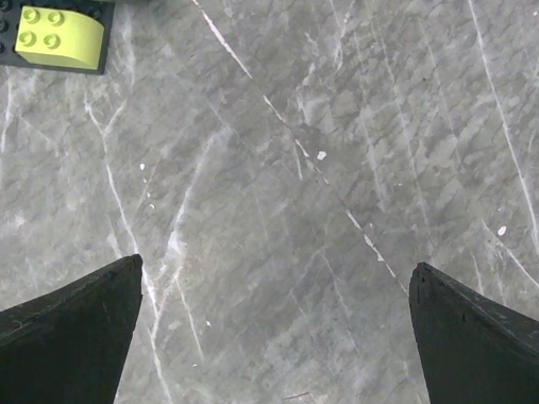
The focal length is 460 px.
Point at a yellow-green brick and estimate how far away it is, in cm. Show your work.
Pixel: (61, 36)
Opposite edges: (56, 66), (63, 10)
Apparent size = √((63 − 56)² + (66 − 10)²) = 56 px
Real size ≈ 3.7 cm
Distance = focal length × real size ÷ apparent size = 460 × 3.7 ÷ 56 = 30.4 cm
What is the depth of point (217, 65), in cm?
33.6
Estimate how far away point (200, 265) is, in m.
0.322
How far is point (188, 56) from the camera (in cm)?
33.6
